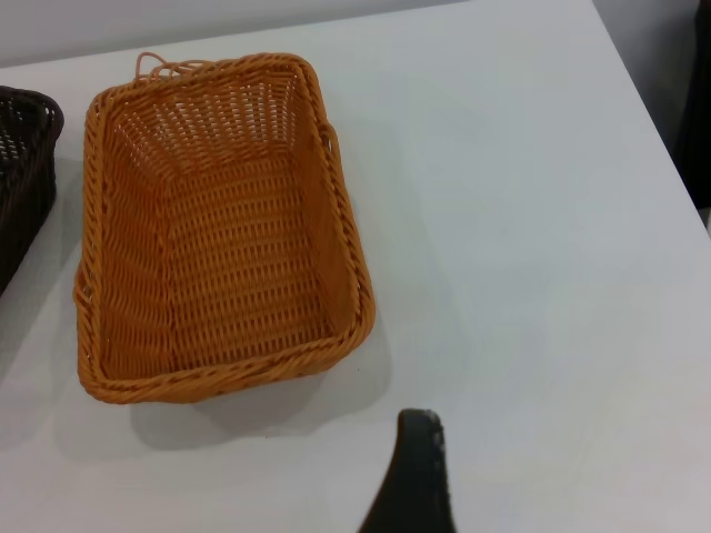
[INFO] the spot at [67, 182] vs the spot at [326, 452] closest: spot at [326, 452]
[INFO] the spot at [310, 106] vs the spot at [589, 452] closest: spot at [589, 452]
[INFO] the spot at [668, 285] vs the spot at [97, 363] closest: spot at [97, 363]
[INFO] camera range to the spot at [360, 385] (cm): 45.0
